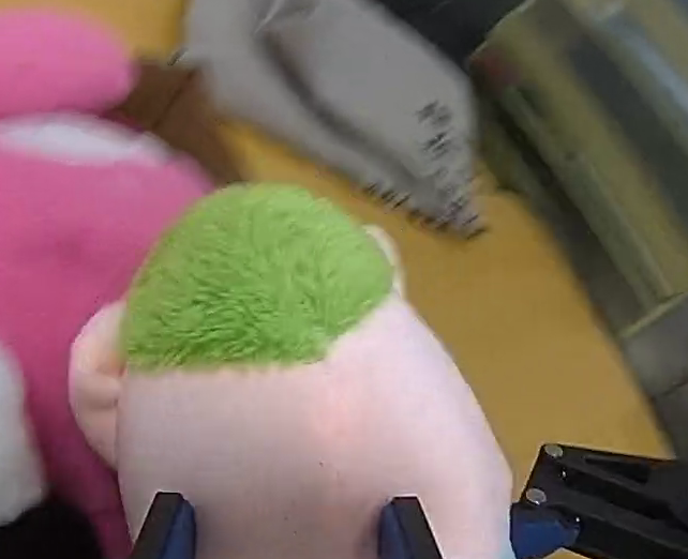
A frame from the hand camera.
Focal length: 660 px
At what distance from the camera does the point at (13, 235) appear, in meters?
0.154
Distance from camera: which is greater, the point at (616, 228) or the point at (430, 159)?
point at (616, 228)
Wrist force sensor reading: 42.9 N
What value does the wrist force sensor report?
The wrist force sensor reports 42.9 N.
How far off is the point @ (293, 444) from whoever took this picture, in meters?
0.121
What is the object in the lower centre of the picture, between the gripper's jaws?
A plush toy
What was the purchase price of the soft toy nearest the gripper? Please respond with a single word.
Unknown
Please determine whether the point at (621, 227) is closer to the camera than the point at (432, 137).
No
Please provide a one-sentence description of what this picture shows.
A gripper is positioned over a pale pink plush toy with fuzzy green hair, beside a bright pink soft toy and a grey item bearing dark markings, on a yellow surface.
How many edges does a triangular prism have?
Nine edges
